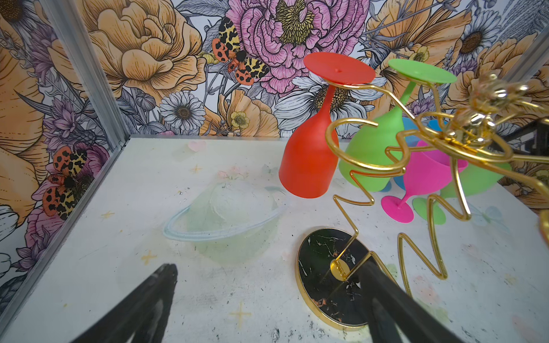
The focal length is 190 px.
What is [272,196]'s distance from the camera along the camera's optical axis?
473 millimetres

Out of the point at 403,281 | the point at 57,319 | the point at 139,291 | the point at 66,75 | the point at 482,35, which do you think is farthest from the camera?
the point at 482,35

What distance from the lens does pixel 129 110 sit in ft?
1.789

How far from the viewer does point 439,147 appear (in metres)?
0.162

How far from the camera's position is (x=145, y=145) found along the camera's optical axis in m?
0.536

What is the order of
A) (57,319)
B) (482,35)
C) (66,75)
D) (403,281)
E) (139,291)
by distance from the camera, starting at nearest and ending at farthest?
(139,291), (57,319), (403,281), (66,75), (482,35)

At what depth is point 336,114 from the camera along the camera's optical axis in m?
0.646

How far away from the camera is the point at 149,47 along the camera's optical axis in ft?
1.480

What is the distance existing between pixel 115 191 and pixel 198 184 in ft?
0.569

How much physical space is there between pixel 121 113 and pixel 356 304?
0.712 metres

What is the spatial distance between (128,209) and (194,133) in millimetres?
297

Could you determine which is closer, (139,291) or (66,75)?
(139,291)

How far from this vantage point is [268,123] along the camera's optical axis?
63.3 centimetres

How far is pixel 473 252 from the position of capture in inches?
17.37

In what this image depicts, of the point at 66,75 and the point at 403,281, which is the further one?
the point at 66,75

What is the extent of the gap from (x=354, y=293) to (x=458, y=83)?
2.318 feet

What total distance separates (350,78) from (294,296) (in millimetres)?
319

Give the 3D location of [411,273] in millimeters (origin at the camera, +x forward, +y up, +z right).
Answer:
(390, -183, 262)

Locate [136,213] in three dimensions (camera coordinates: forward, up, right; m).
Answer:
(0.396, -0.080, -0.285)

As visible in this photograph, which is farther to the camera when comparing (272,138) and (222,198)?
(272,138)

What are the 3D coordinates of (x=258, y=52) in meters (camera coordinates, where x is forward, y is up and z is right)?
(0.492, 0.289, -0.043)

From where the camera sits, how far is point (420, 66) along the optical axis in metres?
0.249

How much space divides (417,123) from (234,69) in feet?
1.528
